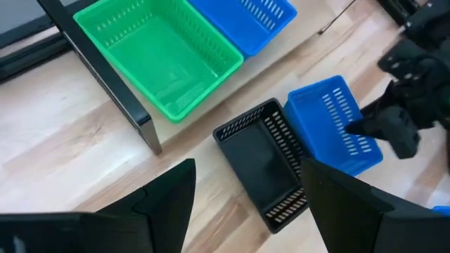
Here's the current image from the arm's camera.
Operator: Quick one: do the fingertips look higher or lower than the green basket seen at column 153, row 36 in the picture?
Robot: lower
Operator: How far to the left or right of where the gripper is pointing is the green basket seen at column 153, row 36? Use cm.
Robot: 11.1 cm left
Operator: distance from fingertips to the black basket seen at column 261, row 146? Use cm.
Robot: 27.1 cm
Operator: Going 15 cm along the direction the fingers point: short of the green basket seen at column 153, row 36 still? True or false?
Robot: true
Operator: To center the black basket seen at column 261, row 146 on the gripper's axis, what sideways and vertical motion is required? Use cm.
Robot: 4.6 cm right, 10.0 cm down
